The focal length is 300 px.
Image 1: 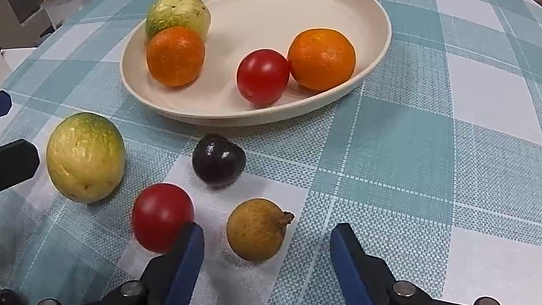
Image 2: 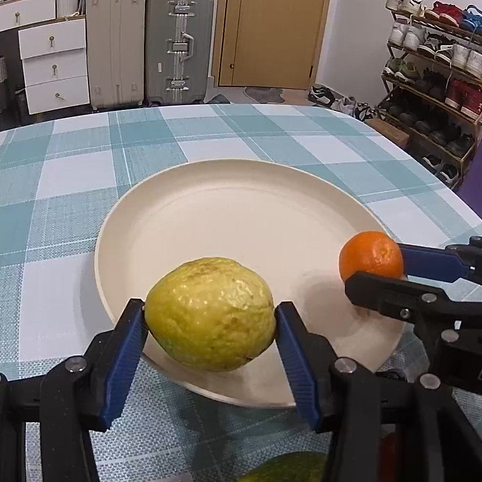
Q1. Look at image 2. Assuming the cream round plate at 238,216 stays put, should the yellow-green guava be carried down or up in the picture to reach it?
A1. Up

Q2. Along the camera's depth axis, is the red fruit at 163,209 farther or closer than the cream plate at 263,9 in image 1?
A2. Closer

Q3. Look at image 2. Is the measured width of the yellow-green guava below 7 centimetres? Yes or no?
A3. Yes

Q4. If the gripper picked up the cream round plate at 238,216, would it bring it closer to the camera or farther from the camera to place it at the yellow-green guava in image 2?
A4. Closer

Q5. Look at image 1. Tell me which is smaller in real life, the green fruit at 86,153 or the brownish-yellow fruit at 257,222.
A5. The brownish-yellow fruit

